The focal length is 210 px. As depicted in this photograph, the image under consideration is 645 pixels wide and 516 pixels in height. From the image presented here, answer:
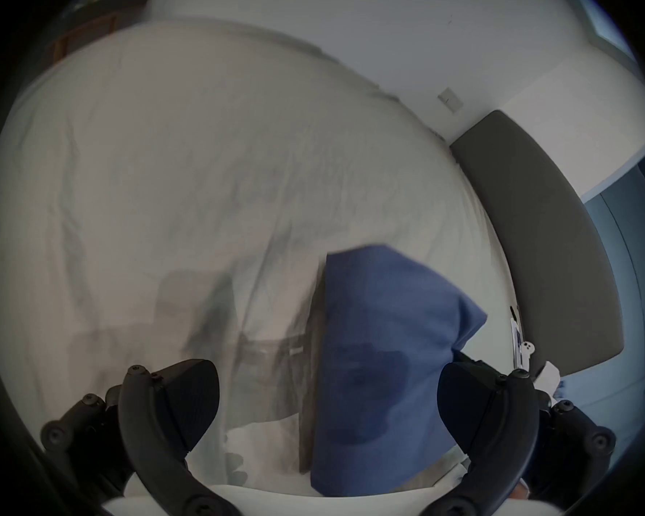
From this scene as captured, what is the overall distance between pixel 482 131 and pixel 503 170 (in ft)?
1.206

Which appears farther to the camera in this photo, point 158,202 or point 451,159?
point 451,159

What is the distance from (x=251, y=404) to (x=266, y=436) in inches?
1.06

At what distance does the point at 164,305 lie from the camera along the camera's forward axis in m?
0.104

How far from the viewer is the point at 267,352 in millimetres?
129

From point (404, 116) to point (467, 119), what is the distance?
0.696m

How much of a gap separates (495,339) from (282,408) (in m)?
0.498

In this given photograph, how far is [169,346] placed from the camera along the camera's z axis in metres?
0.096

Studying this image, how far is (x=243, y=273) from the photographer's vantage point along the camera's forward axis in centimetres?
14.1

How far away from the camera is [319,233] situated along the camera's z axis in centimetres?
19.3

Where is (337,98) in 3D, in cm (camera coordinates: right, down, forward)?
(3.0, -38.0, 39.7)

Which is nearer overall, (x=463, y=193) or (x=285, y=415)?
(x=285, y=415)

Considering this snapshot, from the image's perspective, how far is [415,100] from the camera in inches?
36.51

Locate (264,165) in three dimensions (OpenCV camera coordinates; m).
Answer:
(-0.060, -0.095, 0.195)

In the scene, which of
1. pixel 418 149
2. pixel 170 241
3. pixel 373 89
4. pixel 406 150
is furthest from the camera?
pixel 373 89

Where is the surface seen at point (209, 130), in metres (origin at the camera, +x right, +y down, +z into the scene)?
(-0.125, -0.140, 0.177)

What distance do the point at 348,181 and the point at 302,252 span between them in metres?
0.135

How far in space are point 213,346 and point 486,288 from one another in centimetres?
56.0

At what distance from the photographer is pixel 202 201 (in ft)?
0.478

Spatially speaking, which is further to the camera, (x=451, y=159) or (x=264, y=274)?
(x=451, y=159)

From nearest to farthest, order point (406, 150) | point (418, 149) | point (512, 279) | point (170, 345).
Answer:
point (170, 345) → point (406, 150) → point (418, 149) → point (512, 279)

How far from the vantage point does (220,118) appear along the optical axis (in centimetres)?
19.3

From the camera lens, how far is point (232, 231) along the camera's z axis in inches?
5.90
